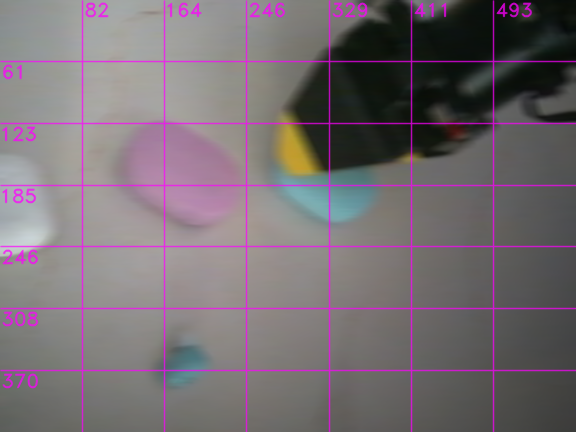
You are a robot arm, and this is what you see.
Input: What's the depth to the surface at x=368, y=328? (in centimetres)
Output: 32.8
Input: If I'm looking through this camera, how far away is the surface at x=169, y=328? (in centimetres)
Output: 27.5
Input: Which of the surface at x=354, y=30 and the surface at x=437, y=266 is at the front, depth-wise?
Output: surface at x=354, y=30
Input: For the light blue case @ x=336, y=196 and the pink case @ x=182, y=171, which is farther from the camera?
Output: light blue case
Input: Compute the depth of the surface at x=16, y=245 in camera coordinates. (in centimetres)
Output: 24.3
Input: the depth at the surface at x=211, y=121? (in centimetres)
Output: 32.9
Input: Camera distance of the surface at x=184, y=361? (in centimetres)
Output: 26.0
